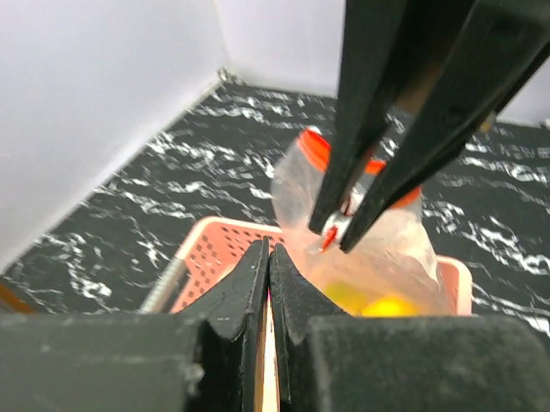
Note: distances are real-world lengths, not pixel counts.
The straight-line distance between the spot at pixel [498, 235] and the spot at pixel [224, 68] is 28.2 in.
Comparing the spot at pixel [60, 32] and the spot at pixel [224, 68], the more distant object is the spot at pixel [224, 68].
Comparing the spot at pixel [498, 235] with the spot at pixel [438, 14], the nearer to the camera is the spot at pixel [438, 14].
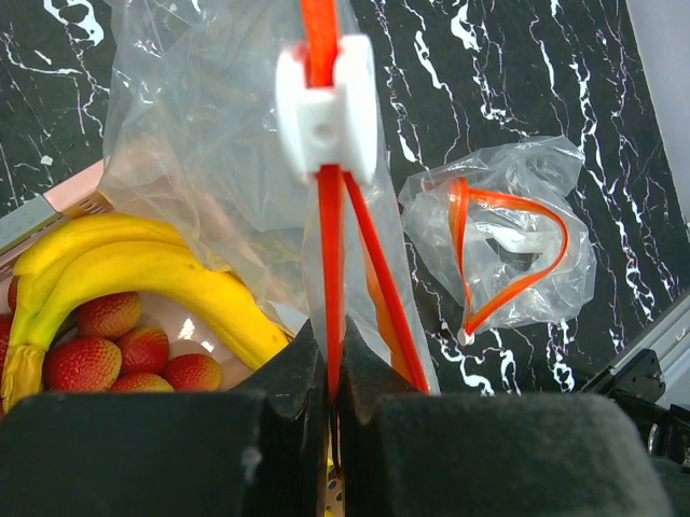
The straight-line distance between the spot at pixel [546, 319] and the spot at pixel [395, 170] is 7.9 in.
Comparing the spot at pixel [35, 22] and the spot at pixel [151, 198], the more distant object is the spot at pixel [35, 22].
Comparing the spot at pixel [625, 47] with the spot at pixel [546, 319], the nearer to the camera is the spot at pixel [546, 319].
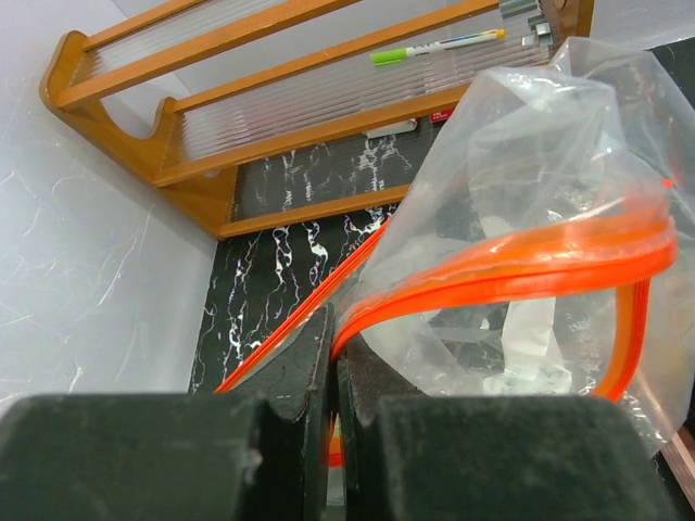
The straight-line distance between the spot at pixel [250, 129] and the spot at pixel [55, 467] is 20.9 in.
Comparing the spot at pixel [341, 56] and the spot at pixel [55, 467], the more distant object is the spot at pixel [341, 56].
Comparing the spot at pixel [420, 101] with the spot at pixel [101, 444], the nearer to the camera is the spot at pixel [101, 444].
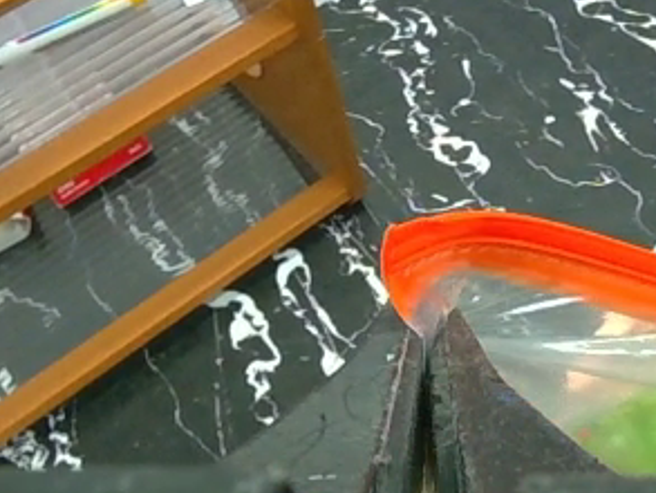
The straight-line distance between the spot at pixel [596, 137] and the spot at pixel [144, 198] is 11.5 in.
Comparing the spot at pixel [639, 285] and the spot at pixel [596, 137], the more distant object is the spot at pixel [596, 137].
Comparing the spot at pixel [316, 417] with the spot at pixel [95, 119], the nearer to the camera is the spot at pixel [316, 417].
